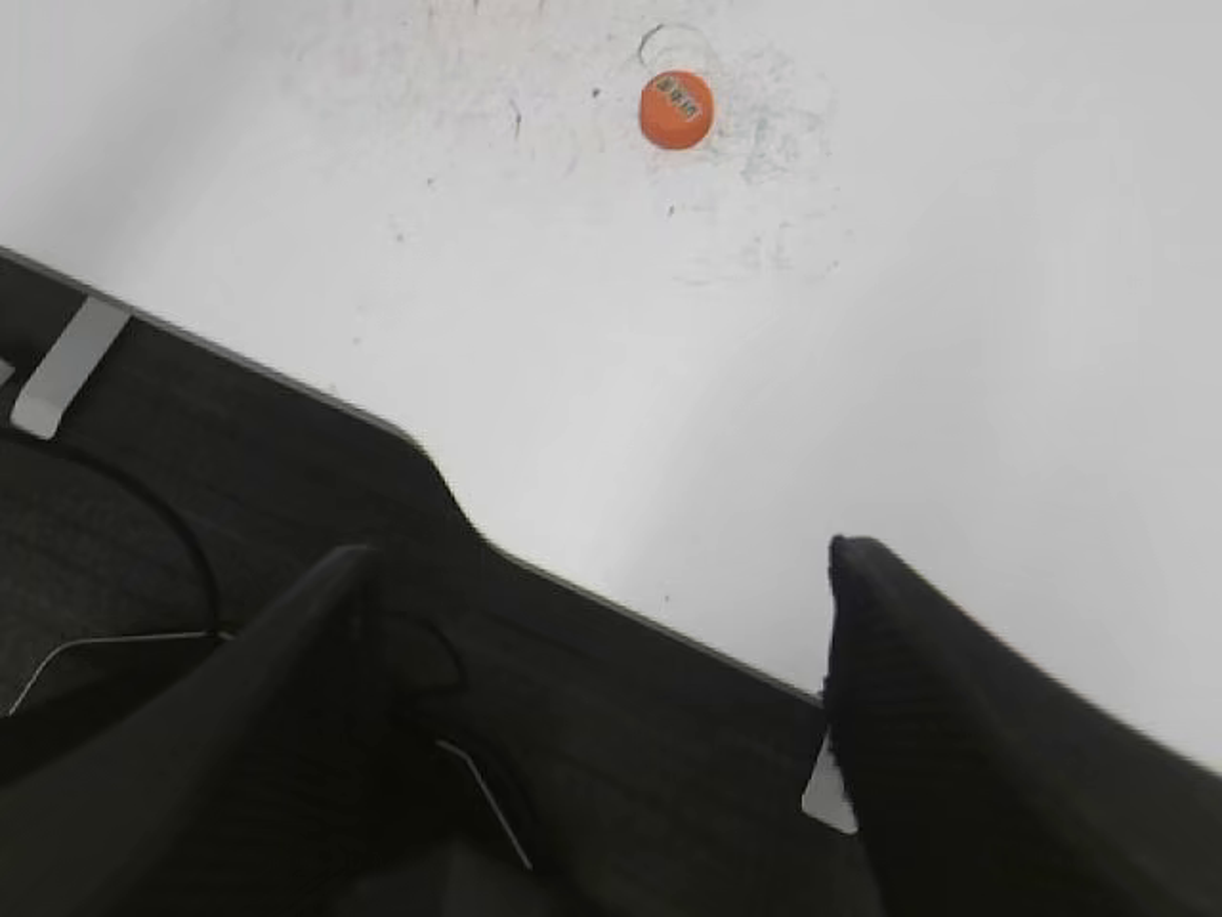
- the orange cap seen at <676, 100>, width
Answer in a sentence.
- A gripper closing on the orange cap seen at <676, 100> needs an opening of about 2.9 cm.
